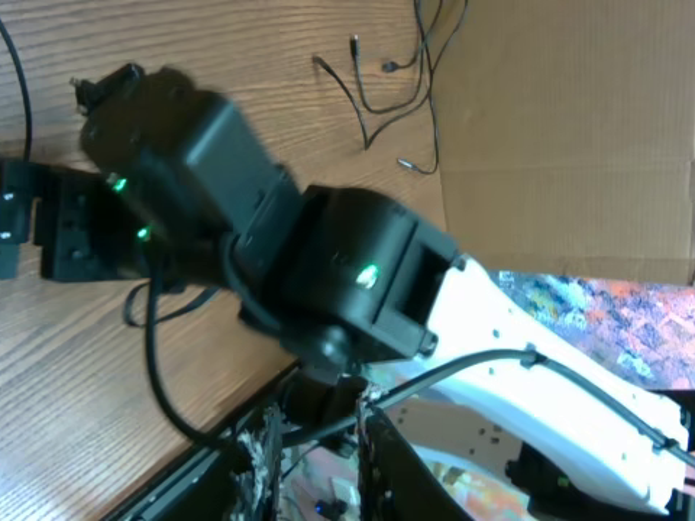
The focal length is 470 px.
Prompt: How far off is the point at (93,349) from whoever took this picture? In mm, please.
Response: 436 mm.

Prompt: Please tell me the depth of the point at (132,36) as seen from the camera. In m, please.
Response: 0.447 m.

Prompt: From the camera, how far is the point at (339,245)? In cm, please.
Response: 21.0 cm.

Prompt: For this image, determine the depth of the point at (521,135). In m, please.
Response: 0.871 m.

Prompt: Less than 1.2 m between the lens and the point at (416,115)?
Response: Yes.

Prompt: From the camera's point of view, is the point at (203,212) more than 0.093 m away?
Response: Yes.

